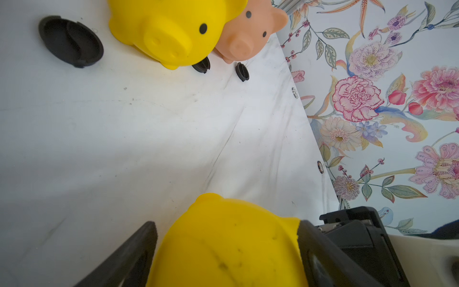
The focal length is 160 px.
Question: tcp to the peach-pink piggy bank at pixel (x=244, y=37) along the approach axis, how far
A. 188 mm
B. 323 mm
C. 110 mm
Answer: A. 188 mm

Question: Along the approach vector, what's the offset from the TCP to the yellow piggy bank at pixel (x=174, y=30)?
A. 134 mm
B. 224 mm
C. 80 mm
Answer: C. 80 mm

Question: In the wrist camera image, what side-to-side and up-down translation aligns the tool tip with the yellow piggy bank at pixel (x=174, y=30)?
A. 40 mm to the left, 102 mm up
B. 40 mm to the right, 102 mm down
C. 40 mm to the left, 102 mm down
D. 40 mm to the right, 102 mm up
Answer: A. 40 mm to the left, 102 mm up

Question: To line the hand up with the peach-pink piggy bank at pixel (x=244, y=37), how far left or right, and how far up or down?
A. 23 mm to the right, 105 mm down
B. 23 mm to the left, 105 mm up
C. 23 mm to the left, 105 mm down
D. 23 mm to the right, 105 mm up
Answer: D. 23 mm to the right, 105 mm up

